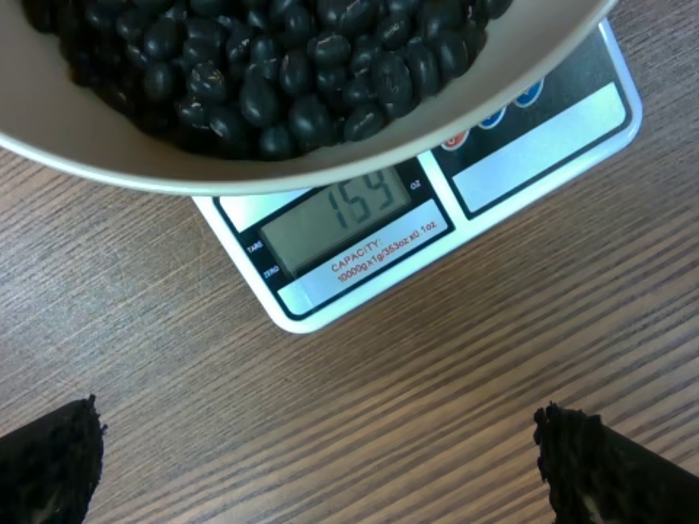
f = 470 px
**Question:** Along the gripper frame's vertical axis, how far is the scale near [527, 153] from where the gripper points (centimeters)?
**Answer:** The up/down move of the end effector in its own frame that lines it up with the scale near [527, 153] is 3.4 centimeters up.

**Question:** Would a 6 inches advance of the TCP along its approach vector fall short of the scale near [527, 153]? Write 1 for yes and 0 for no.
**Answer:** 0

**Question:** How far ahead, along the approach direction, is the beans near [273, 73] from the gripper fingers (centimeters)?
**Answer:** 7.9 centimeters.

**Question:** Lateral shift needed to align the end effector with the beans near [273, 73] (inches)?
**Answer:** 0.7 inches left to line up with the beans near [273, 73].

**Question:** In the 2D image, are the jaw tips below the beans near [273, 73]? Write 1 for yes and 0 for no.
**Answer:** 1.

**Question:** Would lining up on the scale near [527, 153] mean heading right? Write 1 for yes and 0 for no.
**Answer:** 1

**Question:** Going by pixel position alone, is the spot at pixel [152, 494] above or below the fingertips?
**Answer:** The spot at pixel [152, 494] appears below the fingertips in the picture.

